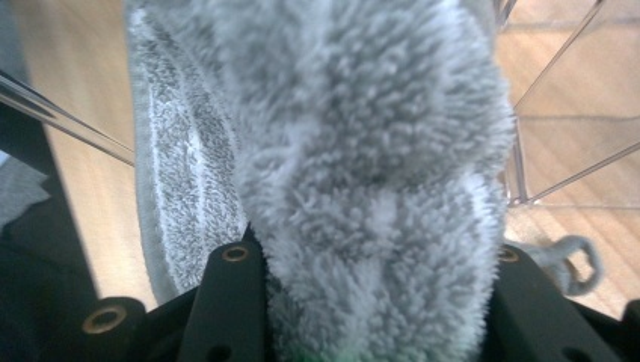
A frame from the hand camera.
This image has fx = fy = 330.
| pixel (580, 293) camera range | 14.2 cm |
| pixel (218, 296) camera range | 6.2 cm |
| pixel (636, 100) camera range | 16.3 cm |
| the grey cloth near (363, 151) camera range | 6.3 cm |
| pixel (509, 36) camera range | 18.3 cm |
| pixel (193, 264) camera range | 13.1 cm |
